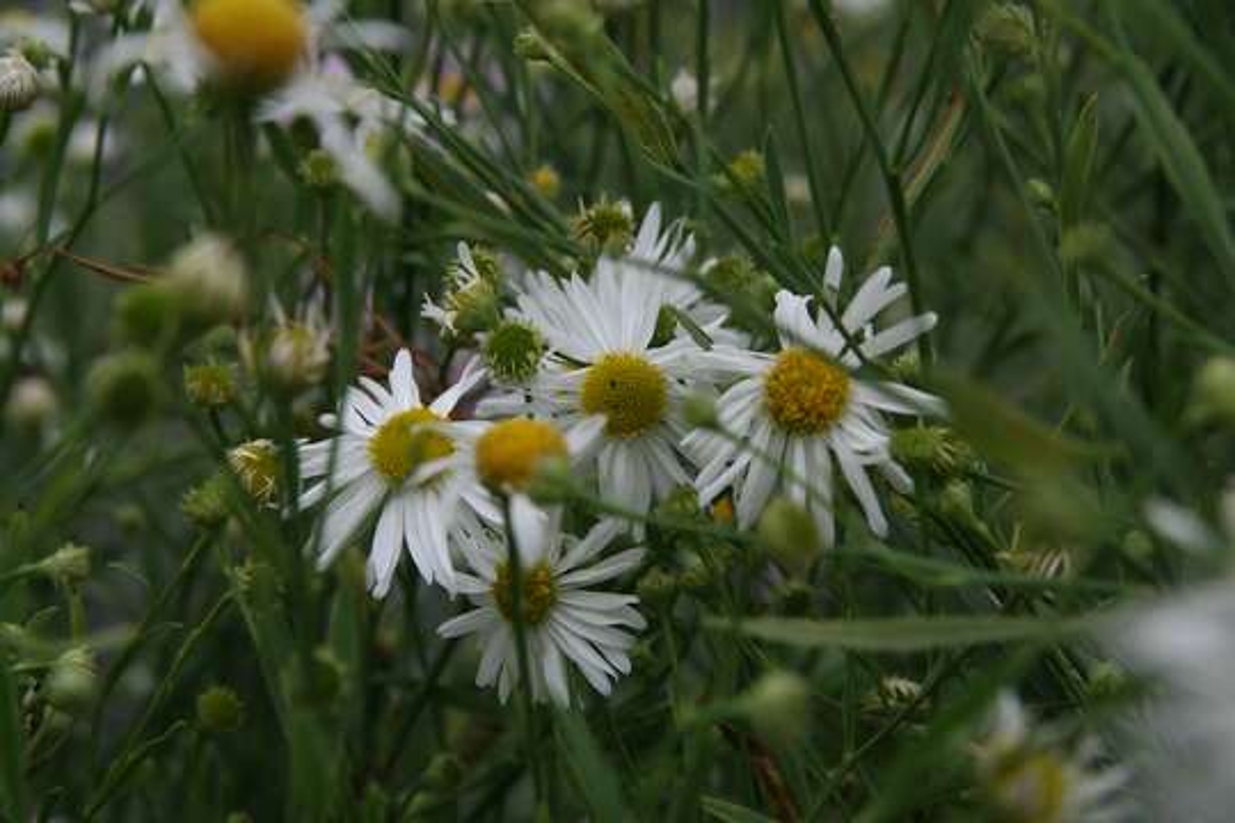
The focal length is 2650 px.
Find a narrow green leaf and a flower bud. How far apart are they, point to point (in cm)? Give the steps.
Narrow green leaf: at (899, 629), depth ≈ 26.2 cm
Flower bud: at (790, 536), depth ≈ 26.9 cm
Offset across the image ≈ 1.4 cm
Depth offset = 26.9 − 26.2 = 0.7 cm
Total distance = √(offset across the image² + depth offset²) = √(1.4² + 0.7²) = 1.6 cm
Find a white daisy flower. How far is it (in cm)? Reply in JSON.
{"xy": [813, 408], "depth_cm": 32.5}
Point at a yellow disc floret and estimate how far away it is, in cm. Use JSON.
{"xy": [515, 451], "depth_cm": 29.0}
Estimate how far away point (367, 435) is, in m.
0.333
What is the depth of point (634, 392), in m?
0.327
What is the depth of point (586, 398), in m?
0.329
